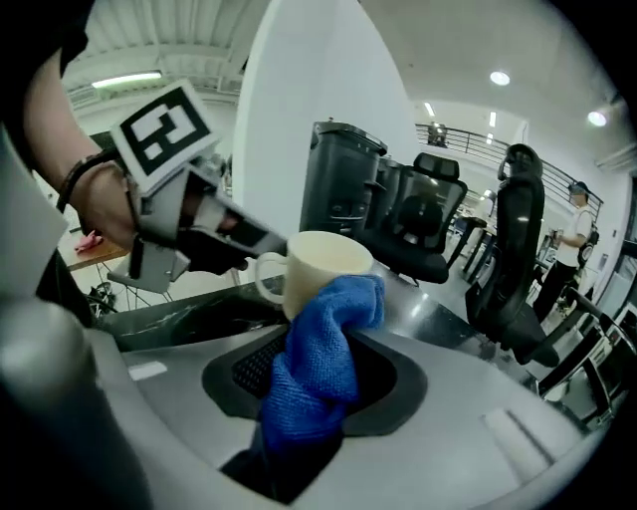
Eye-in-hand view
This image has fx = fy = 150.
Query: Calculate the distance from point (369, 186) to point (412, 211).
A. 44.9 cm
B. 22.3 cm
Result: A.
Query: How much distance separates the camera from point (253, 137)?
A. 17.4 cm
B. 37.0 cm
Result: B.
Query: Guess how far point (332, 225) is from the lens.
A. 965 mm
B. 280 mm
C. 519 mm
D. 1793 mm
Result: A.
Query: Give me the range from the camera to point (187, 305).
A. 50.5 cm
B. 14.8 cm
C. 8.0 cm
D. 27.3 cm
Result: B.
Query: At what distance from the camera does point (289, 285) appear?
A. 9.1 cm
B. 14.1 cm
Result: B.
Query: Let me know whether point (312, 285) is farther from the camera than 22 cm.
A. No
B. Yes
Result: A.
